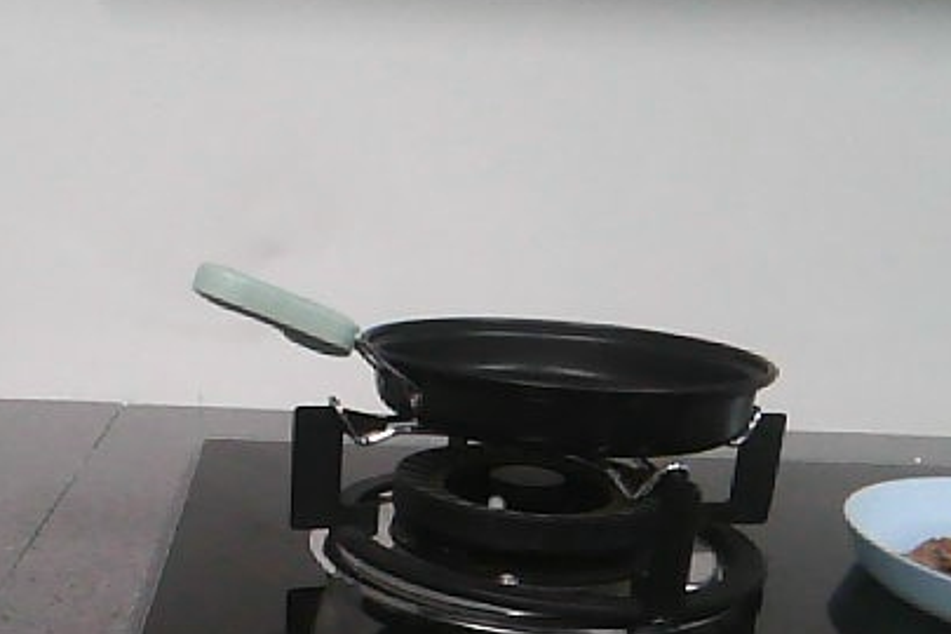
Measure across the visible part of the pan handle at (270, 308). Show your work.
Physical span ~ 6.1 cm
Edges: (196, 278), (353, 342)
Apparent span = sqrt((353 - 196)**2 + (342 - 278)**2) = 170 px
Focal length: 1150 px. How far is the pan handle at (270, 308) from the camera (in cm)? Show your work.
Distance = focal length * physical span / apparent span = 1150 * 6.1 / 170 = 41.3 cm
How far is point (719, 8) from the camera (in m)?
0.679
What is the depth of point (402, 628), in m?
0.407
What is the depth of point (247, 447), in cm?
64.4
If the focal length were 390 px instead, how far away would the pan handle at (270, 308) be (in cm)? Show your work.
Distance = focal length * physical span / apparent span = 390 * 6.1 / 170 = 14.0 cm
